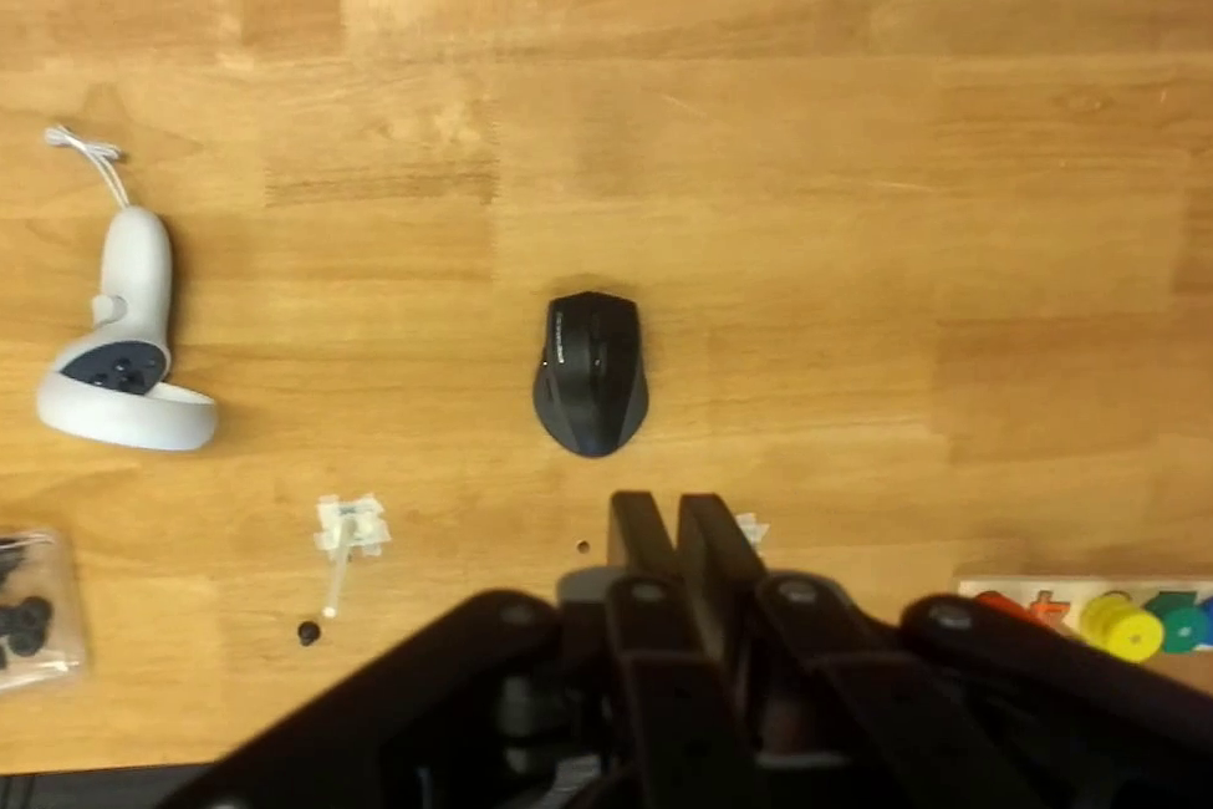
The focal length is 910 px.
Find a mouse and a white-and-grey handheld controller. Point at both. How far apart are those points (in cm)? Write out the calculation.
Mouse: pixel (592, 375), depth ≈ 55.0 cm
White-and-grey handheld controller: pixel (126, 336), depth ≈ 51.7 cm
Offset across the image ≈ 26.8 cm
Depth offset = 55.0 − 51.7 = 3.3 cm
Straight-line distance = √(offset across the image² + depth offset²) = √(26.8² + 3.3²) = 27.0 cm
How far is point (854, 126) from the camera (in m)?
0.539
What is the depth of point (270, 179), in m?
0.533
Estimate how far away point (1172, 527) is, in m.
0.630
